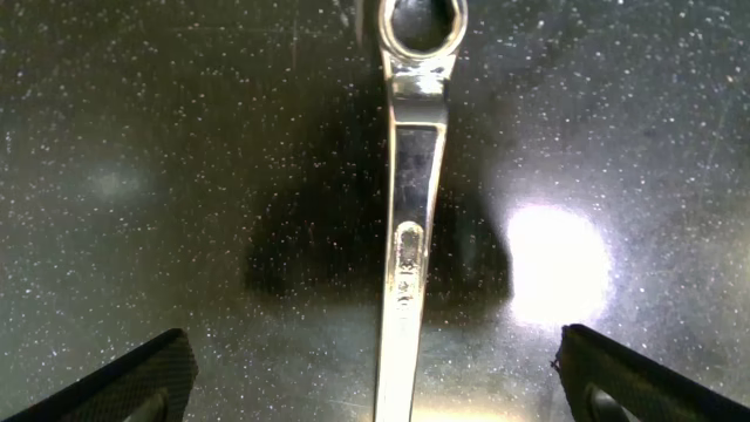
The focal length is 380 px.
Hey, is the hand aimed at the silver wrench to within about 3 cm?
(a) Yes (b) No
b
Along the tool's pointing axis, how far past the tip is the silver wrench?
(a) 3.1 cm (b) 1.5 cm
a
